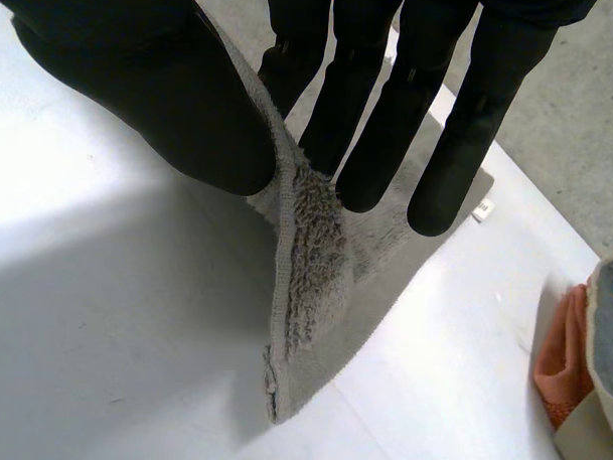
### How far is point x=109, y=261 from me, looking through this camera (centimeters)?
14.0

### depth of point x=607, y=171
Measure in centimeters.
53.0

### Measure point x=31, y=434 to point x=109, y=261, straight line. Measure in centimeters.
5.6

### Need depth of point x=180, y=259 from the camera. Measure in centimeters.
15.6

